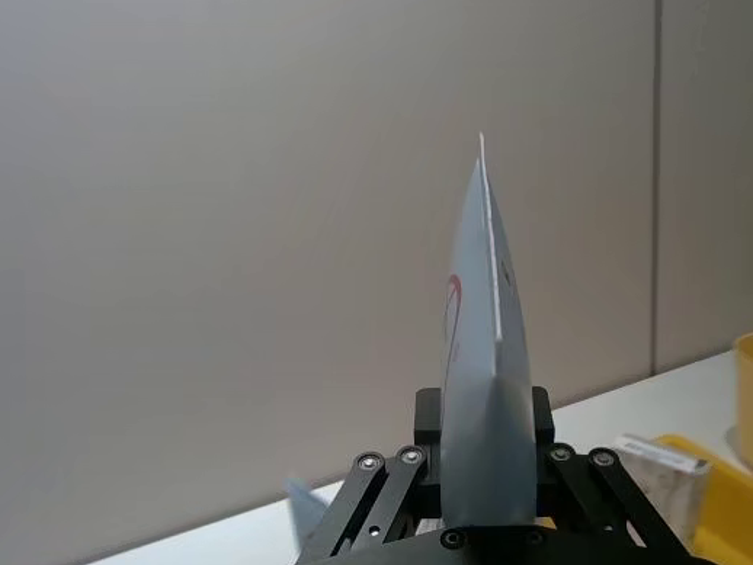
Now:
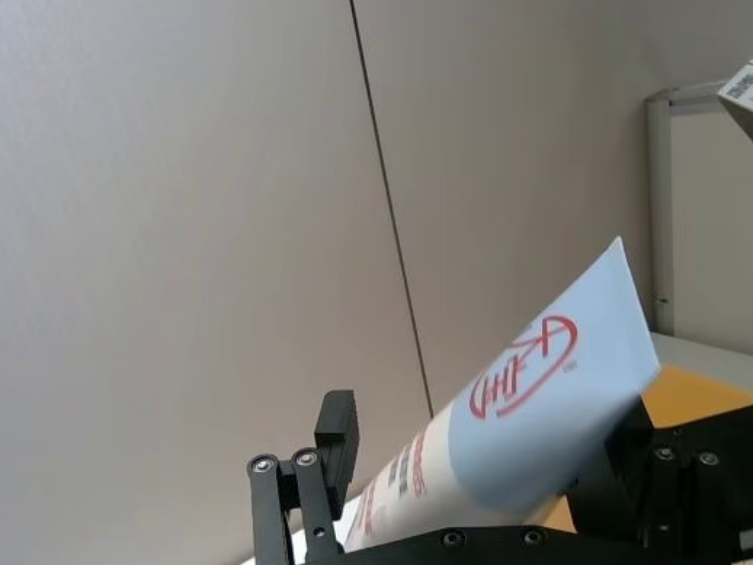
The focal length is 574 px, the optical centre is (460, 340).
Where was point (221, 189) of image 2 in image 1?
[513, 88]
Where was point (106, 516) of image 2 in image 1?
[380, 368]
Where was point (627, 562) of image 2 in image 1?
on the gripper
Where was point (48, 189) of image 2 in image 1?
[385, 75]
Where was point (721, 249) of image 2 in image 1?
out of view
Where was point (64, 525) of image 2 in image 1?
[352, 368]
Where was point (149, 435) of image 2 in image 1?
[421, 305]
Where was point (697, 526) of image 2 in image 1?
on the gripper
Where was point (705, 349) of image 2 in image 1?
out of view
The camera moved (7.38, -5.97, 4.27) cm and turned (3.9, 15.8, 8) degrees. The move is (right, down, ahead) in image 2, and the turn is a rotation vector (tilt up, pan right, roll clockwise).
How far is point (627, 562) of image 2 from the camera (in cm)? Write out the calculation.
Same point in image 1: it moves with the camera, so can't triangulate
Depth ≈ 11.1 cm
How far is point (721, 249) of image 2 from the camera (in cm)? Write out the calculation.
Same point in image 1: out of view, so can't triangulate
Depth ≈ 81.8 cm
